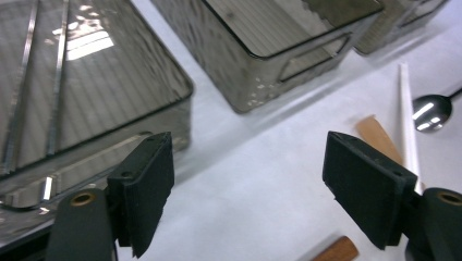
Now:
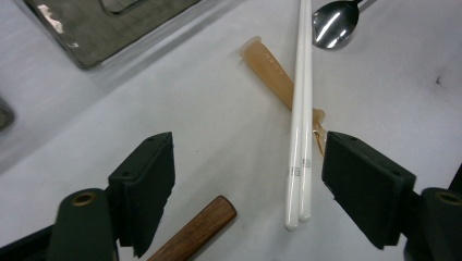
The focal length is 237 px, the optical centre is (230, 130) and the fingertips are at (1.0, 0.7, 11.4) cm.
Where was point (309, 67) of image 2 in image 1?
[414, 144]
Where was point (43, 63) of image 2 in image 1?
[208, 103]
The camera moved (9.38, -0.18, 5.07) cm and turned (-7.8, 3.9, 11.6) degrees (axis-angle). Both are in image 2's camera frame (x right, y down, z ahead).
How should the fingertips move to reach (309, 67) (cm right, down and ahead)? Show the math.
In image 1: (414, 144)
Lens distortion: small
Corrected for the turn = (414, 144) rotated by (7.8, -3.9, -11.6) degrees = (387, 78)
Shift in x = 387 - 309 = 78 px
Pixels from centre = 387 - 230 = 157 px
Depth = (focal length × move right - pixels from centre × move ahead) / shift = (237 × 9.38 - 157 × 5.07) / 78 = (2223.06 - 795.99) / 78 = 1427.07 / 78 = 18.3 cm
Right of the camera = (x - centre x) × depth / focal length = (309 - 230) × 18.3 / 237 = 6.1 cm
Down from the camera = (y - centre y) × depth / focal length = (67 - 130) × 18.3 / 237 = -4.9 cm
Offset = (right, down, depth) - fingertips = (6.1, -4.9, 18.3) - (1.0, 0.7, 11.4) = (5.1, -5.6, 6.9) cm
Is that point where the fingertips would close? no
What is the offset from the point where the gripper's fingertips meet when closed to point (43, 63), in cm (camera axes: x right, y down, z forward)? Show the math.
In image 1: (208, 103)
Lens distortion: small
Corrected for the turn = (208, 103) rotated by (7.8, -3.9, -11.6) degrees = (182, 76)
Shift in x = 182 - 43 = 139 px
Pixels from centre = 182 - 230 = -48 px
Depth = (focal length × move right - pixels from centre × move ahead) / shift = (237 × 9.38 - (-48) × 5.07) / 139 = (2223.06 - (-243.36)) / 139 = 2466.42 / 139 = 17.7 cm
Right of the camera ≈ -14.2 cm
Down from the camera ≈ -5.1 cm
Offset = (right, down, depth) - fingertips = (-14.2, -5.1, 17.7) - (1.0, 0.7, 11.4) = (-15.2, -5.8, 6.3) cm
Is that point where the fingertips would close? no
